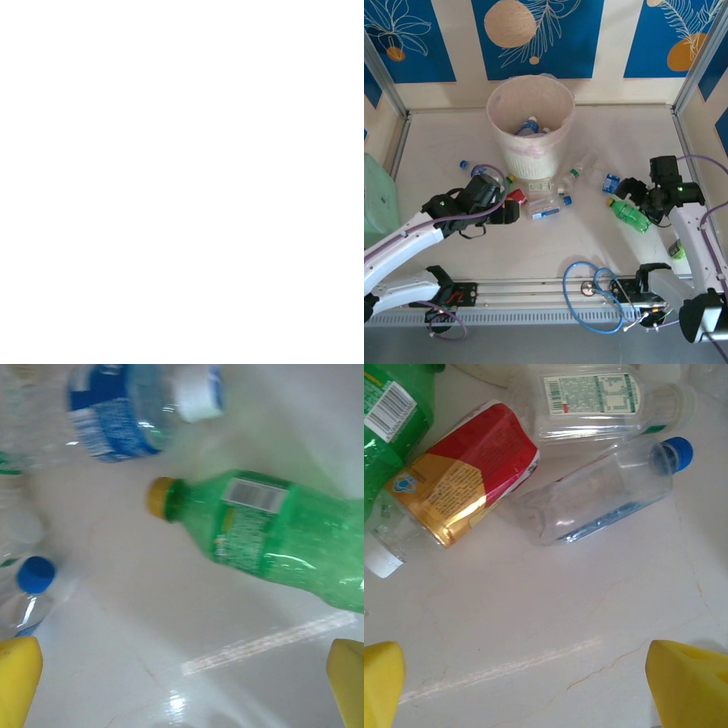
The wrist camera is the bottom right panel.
What's the left-right and up-down distance between where the gripper is pointing and the blue cap at <684, 452>? Say it as you would aloud.
=> Right fourteen centimetres; up three centimetres
what in-plane offset gets the end effector aligned with the red-labelled bottle at <458, 486> in the wrist cam view
Say it as you would aloud.
=> Left four centimetres; up three centimetres
Quick one: depth of the red-labelled bottle at <458, 486>? Say it as you would aloud.
=> Eighteen centimetres
10 centimetres forward along the gripper axis — would that still leave it short of the blue cap at <684, 452>? (yes/no)
=> Yes
